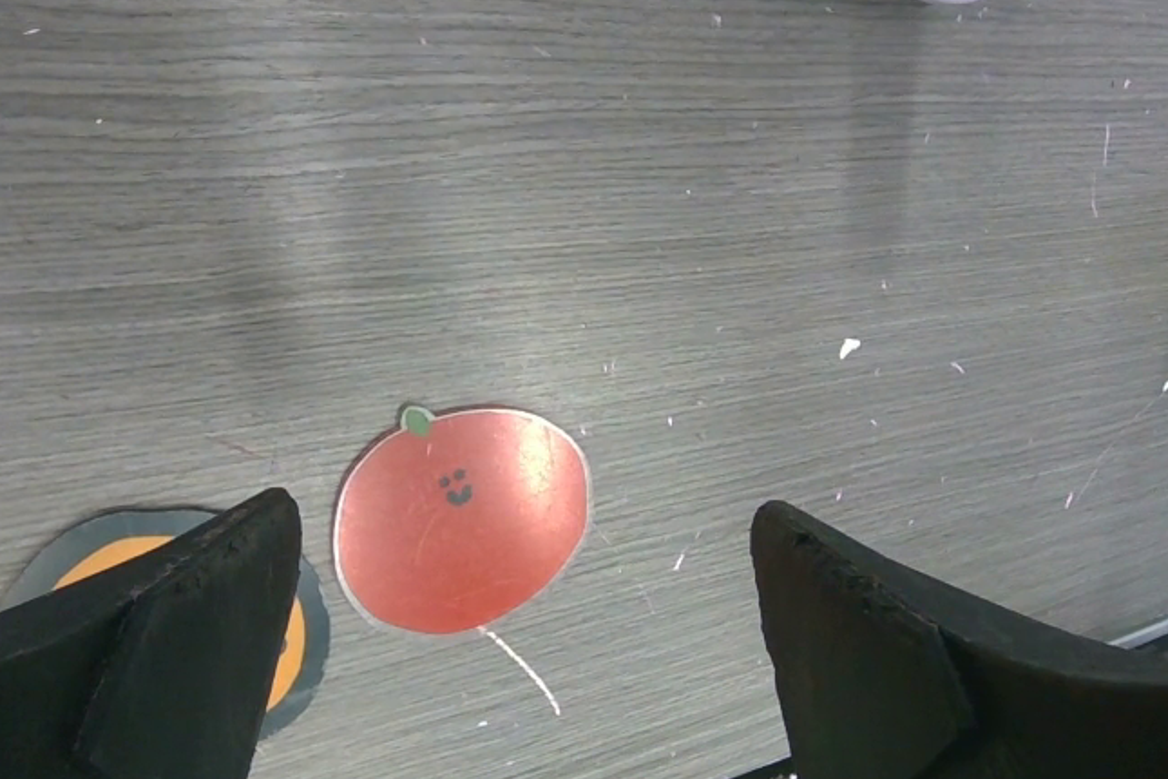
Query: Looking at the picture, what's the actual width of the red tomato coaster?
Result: Probably around 89 mm.
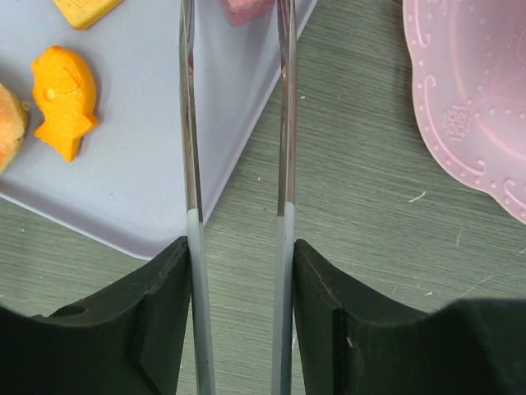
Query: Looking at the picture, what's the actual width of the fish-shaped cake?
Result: Probably around 33 mm.
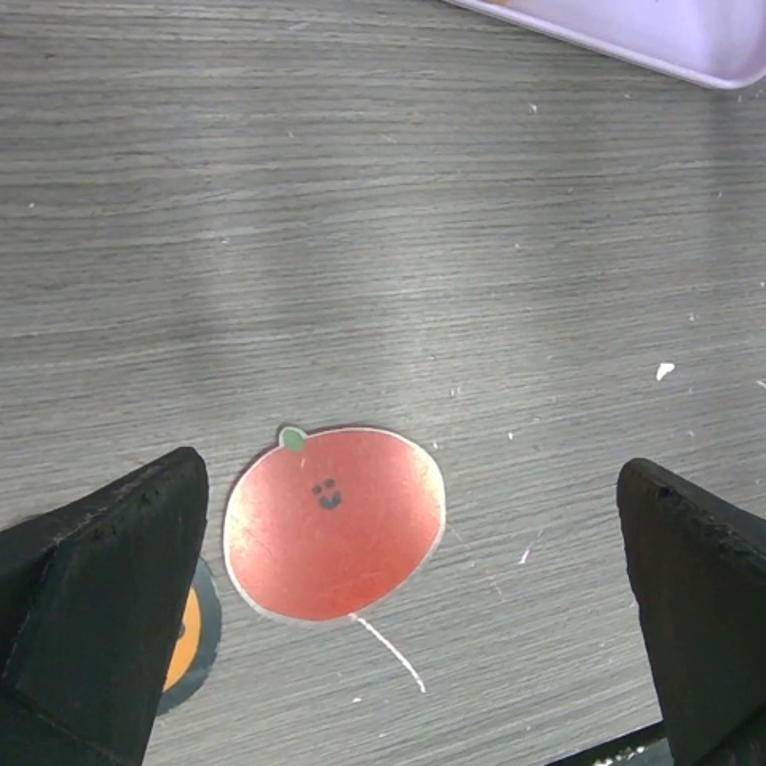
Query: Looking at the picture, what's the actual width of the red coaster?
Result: Probably around 88 mm.
